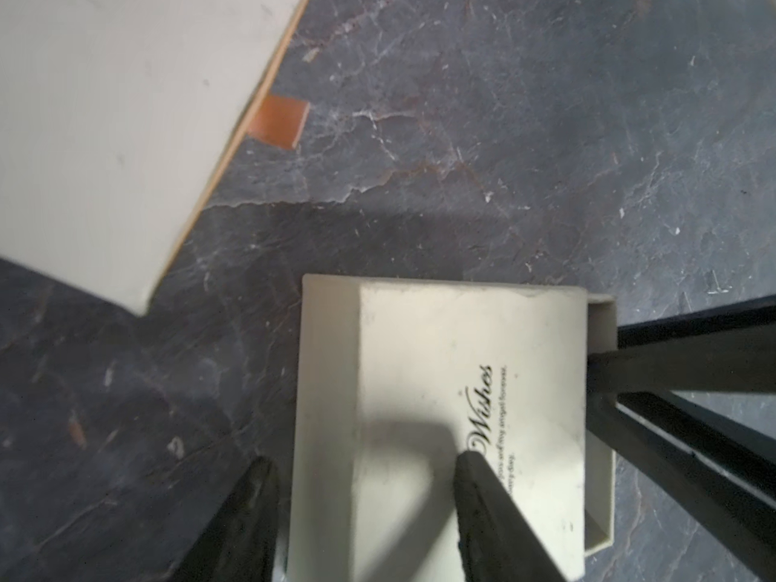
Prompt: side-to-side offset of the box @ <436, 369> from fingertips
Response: right by 1.7 cm

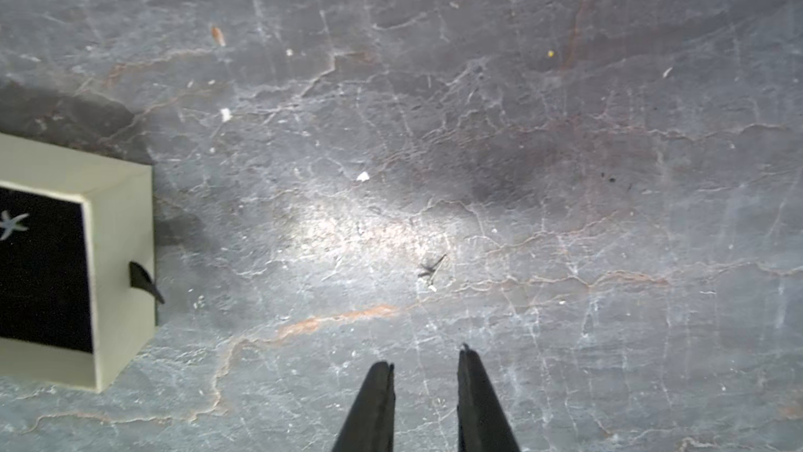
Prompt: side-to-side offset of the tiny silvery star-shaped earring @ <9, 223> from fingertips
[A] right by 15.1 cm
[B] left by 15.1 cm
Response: B

